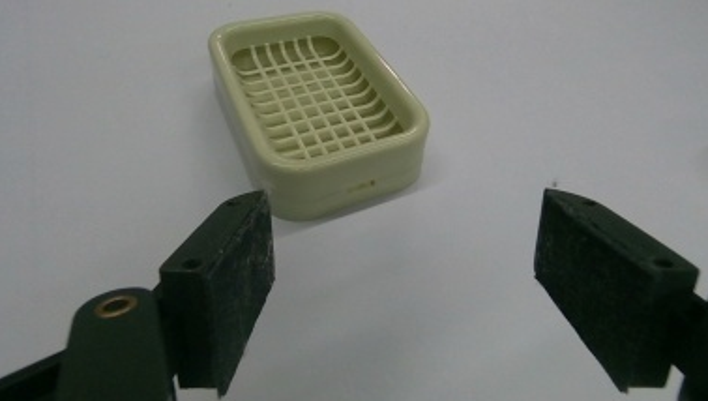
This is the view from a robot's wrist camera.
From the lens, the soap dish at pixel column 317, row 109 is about 21.6 cm away.
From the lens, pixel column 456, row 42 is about 30.0 cm away.
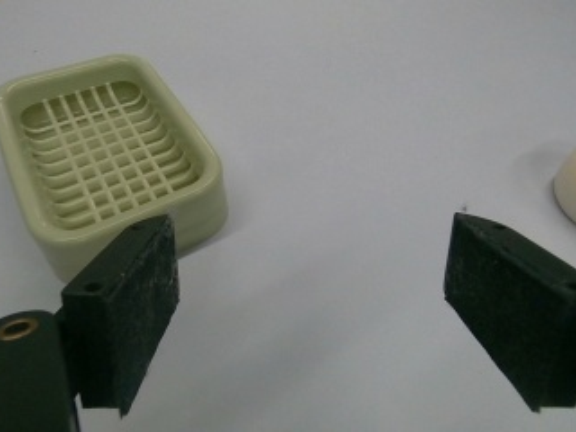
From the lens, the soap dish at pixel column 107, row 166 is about 19.6 cm away.
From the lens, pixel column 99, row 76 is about 22.2 cm away.
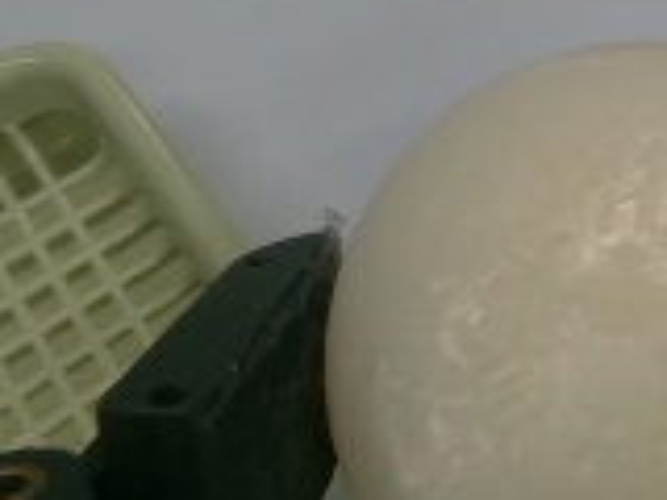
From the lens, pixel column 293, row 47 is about 24.5 cm away.
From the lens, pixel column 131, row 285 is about 20.3 cm away.
